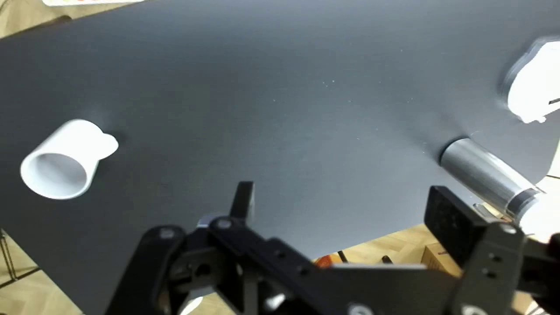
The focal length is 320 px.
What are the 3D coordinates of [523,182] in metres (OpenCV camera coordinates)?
(0.468, 0.046, 0.624)

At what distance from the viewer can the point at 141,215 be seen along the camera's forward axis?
680 mm

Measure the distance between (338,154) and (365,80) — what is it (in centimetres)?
16.9

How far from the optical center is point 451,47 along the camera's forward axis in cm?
64.7

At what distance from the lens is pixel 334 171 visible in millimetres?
734

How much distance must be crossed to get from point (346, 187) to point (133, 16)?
0.552 metres

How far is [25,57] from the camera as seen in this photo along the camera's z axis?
19.76 inches

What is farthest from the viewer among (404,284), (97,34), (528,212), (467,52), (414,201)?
(414,201)

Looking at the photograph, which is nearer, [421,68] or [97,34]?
[97,34]

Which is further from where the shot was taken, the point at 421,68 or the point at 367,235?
the point at 367,235

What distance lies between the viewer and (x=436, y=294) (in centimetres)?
8.6

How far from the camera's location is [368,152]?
2.392ft

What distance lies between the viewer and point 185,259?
4.20 inches

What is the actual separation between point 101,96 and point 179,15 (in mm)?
194

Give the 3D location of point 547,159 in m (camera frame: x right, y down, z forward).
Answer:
(0.721, 0.001, 0.874)

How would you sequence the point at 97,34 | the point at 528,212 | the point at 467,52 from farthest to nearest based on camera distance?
the point at 467,52
the point at 528,212
the point at 97,34

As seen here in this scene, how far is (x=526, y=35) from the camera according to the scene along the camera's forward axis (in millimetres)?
672

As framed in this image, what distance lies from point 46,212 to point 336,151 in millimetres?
600

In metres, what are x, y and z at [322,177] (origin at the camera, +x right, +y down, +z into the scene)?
(0.093, 0.043, 0.735)

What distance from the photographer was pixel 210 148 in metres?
0.639

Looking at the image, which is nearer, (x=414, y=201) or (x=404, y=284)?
(x=404, y=284)

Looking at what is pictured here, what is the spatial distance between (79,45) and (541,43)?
886 millimetres

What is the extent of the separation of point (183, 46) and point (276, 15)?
16.6 centimetres
